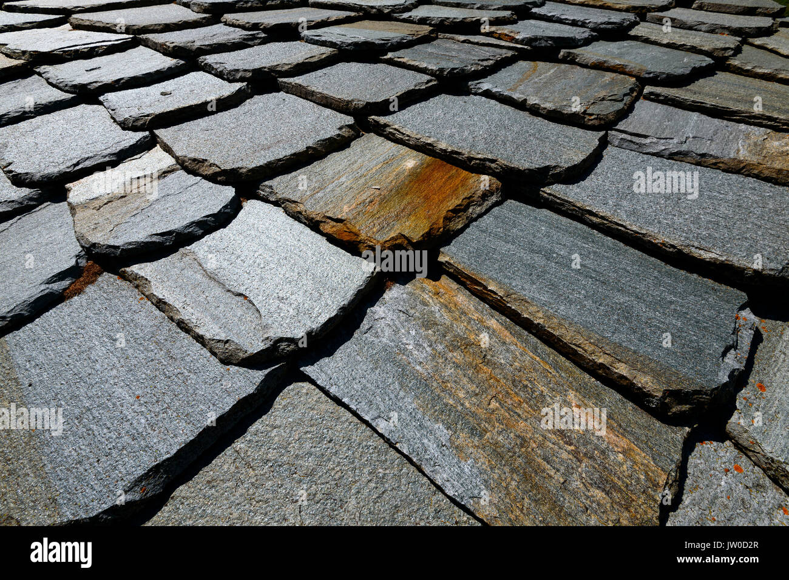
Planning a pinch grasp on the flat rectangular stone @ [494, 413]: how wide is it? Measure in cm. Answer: I'd estimate 26.0 centimeters.
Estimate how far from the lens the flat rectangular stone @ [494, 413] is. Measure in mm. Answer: It's about 515 millimeters away.
